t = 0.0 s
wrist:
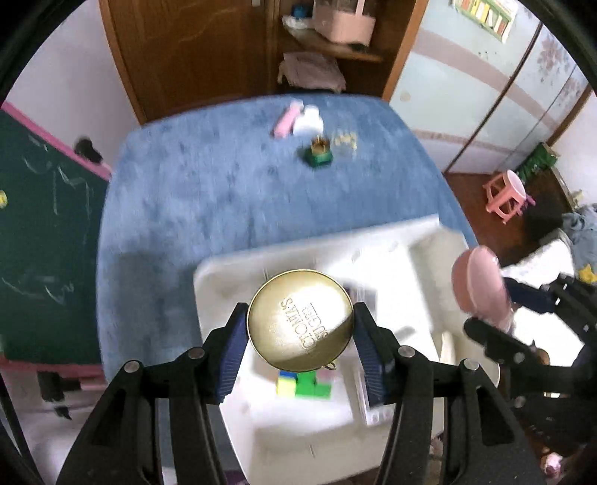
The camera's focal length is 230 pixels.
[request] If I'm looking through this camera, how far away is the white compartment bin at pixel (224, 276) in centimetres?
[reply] Along the camera's viewing axis, the white compartment bin at pixel (224, 276) is 22.5 cm out.
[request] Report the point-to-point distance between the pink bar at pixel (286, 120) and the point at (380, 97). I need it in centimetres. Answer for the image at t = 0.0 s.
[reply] A string stretched from the pink bar at pixel (286, 120) to the point at (380, 97) would measure 56.8 cm.
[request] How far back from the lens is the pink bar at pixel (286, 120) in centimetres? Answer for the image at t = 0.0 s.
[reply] Along the camera's viewing axis, the pink bar at pixel (286, 120) is 36.7 cm out.
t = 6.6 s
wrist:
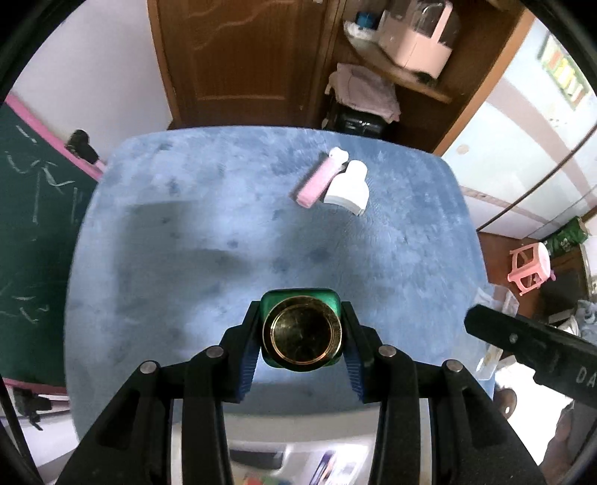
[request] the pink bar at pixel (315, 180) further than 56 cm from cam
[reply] no
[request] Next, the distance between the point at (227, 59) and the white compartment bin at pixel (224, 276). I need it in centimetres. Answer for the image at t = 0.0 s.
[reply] Straight-line distance, the point at (227, 59) to the white compartment bin at pixel (224, 276): 125.9 cm.
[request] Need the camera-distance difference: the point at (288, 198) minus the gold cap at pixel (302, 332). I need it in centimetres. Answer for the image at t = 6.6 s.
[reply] Relative to the camera, the point at (288, 198) is deeper than the gold cap at pixel (302, 332) by 19.9 cm.
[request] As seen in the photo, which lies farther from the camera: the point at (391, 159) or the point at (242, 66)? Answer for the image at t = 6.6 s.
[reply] For the point at (391, 159) versus the point at (242, 66), the deeper object is the point at (242, 66).
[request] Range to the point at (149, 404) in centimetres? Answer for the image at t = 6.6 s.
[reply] The point at (149, 404) has a depth from the camera of 4.6 cm.
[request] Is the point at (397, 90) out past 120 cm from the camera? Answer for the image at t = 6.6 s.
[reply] no
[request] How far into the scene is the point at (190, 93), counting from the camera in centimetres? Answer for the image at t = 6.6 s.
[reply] The point at (190, 93) is at a depth of 95.4 cm.
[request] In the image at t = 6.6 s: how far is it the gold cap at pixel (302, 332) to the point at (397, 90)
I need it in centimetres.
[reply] A string stretched from the gold cap at pixel (302, 332) to the point at (397, 90) would measure 106.2 cm.
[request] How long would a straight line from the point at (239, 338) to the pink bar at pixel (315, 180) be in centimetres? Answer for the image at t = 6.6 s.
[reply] In the real scene, the point at (239, 338) and the pink bar at pixel (315, 180) are separated by 23.0 cm, point to point.
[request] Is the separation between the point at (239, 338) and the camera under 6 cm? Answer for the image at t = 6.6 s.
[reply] no
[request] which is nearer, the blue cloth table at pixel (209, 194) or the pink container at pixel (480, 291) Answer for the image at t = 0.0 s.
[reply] Between the blue cloth table at pixel (209, 194) and the pink container at pixel (480, 291), the one more in the foreground is the pink container.
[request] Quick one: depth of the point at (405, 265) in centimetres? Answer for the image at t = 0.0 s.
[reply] The point at (405, 265) sits 30.0 cm from the camera.
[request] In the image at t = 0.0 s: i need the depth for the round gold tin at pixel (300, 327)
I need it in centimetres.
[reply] The z-distance from the camera to the round gold tin at pixel (300, 327) is 9.9 cm.
